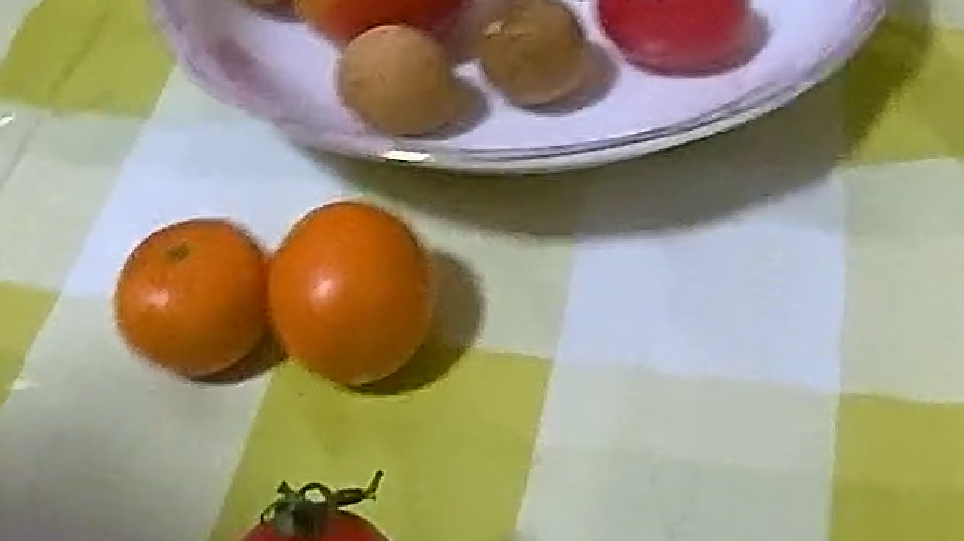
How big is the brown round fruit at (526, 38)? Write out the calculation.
Actual span ≈ 2.5 cm
Endpoints: (498, 3), (569, 92)
Span in the image = sqrt((569 - 498)^2 + (92 - 3)^2) = 114 px
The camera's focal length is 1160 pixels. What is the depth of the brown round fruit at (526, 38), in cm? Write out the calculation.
Depth = focal length * actual span / span in the image = 1160 * 2.5 / 114 = 25.4 cm
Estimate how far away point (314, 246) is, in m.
0.22
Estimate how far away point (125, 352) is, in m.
0.25
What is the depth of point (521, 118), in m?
0.26
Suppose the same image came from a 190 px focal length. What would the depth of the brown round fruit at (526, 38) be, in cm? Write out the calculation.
Depth = focal length * actual span / span in the image = 190 * 2.5 / 114 = 4.2 cm
